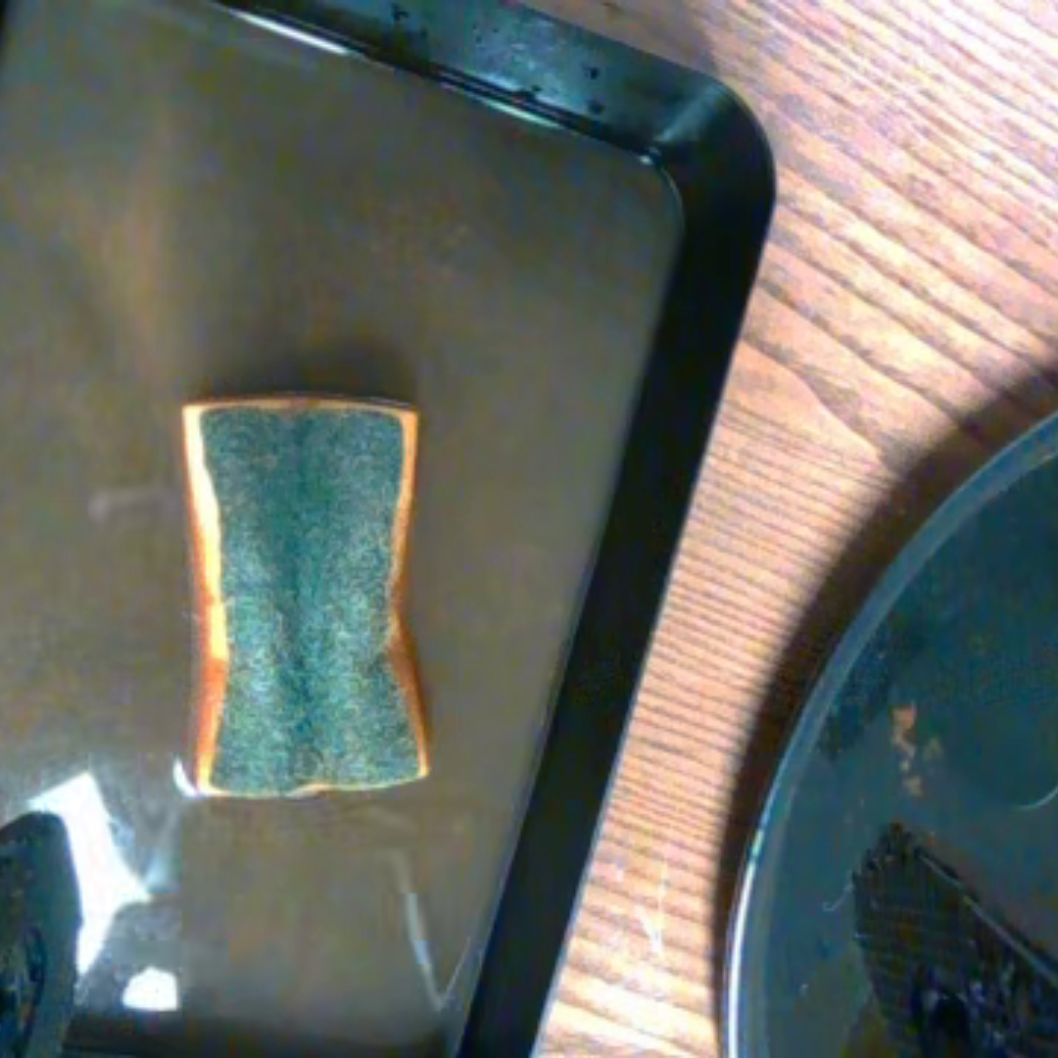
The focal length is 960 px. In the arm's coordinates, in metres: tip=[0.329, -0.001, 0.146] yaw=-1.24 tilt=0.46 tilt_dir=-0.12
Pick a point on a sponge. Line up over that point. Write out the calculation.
Sponge: at (307, 598)
Where the gripper would land: (343, 644)
Offset right in the image ≈ -0.009 m
Offset up in the image ≈ 0.011 m
Image right, in the arm's axes = (cos(yaw), sin(yaw)) = (cos(-1.24), sin(-1.24)) = (0.325, -0.946)
Image up, in the arm's axes = (-sin(yaw), cos(yaw)) = (0.946, 0.325)
Move = offset right × image right + offset up × image up = -0.009 × (0.325, -0.946) + 0.011 × (0.946, 0.325) = (0.007, 0.012) m
Target = tip + move = (0.329, -0.001) + (0.007, 0.012) = (0.336, 0.011) m
Distance to move = √(0.007² + 0.012²) = 0.014 m
Already lined up (within 0.02 m)? 0.014 < 0.02, so yes
